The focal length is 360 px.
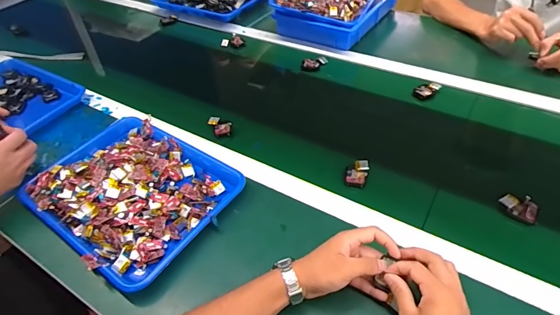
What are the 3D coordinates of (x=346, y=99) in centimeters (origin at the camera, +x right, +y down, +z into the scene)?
(25.1, -22.0, 137.4)

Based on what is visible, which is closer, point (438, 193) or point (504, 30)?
point (438, 193)

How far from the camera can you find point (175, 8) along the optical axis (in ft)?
3.59

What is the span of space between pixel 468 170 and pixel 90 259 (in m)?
1.10

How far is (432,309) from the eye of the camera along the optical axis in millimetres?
385

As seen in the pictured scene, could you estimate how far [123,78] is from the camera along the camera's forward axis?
1.69 meters

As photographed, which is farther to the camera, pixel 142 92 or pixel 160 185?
pixel 142 92

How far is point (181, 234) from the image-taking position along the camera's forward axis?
0.56 m

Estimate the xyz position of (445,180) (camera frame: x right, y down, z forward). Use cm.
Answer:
(55.9, 7.8, 123.1)

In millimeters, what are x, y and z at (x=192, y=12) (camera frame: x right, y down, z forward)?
(-263, -435, 1088)

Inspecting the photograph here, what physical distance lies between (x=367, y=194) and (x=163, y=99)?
1.67 meters

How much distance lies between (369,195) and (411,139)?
770 millimetres

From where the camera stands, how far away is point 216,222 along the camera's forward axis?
555 millimetres

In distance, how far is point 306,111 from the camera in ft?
4.79

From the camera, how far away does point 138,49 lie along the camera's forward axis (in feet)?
5.38

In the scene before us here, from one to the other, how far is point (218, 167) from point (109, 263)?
0.24 metres

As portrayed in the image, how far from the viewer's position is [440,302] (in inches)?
15.13

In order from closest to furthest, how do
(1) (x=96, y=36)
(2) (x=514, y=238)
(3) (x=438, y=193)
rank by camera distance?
(2) (x=514, y=238) → (3) (x=438, y=193) → (1) (x=96, y=36)

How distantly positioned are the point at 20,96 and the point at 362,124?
1.06m

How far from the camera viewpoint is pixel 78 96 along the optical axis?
0.80m

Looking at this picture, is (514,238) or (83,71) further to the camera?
(83,71)

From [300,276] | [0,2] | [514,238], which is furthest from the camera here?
[0,2]

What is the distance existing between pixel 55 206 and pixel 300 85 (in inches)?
40.11
